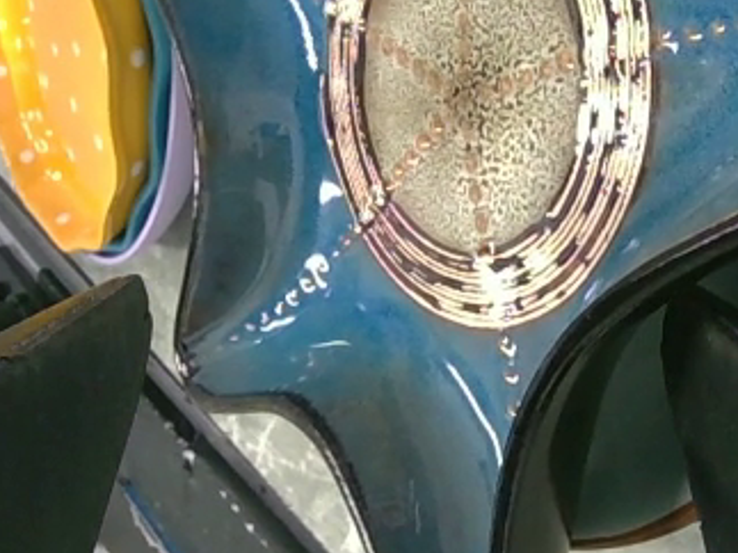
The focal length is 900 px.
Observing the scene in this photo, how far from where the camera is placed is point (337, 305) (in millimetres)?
230

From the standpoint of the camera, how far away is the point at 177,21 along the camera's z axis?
0.763 ft

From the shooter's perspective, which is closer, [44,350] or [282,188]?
[44,350]

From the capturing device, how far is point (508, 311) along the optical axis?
18.3 centimetres

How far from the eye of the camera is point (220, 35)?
0.23 meters

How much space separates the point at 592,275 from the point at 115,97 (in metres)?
0.23

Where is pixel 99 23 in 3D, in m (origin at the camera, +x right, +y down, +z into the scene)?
(-0.095, -0.090, 0.317)

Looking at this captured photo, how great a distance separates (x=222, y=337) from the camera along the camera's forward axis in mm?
246

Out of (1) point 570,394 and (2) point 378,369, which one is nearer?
(1) point 570,394

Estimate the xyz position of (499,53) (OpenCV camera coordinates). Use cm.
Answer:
(2.6, -4.4, 17.3)

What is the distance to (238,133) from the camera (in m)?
0.23

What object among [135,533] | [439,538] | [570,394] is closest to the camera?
[570,394]

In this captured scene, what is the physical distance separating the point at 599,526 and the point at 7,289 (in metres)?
0.56

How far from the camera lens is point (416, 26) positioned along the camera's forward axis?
194 millimetres

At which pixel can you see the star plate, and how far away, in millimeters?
(471, 58), 181 millimeters

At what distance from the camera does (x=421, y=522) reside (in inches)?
6.92

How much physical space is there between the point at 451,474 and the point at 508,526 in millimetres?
37
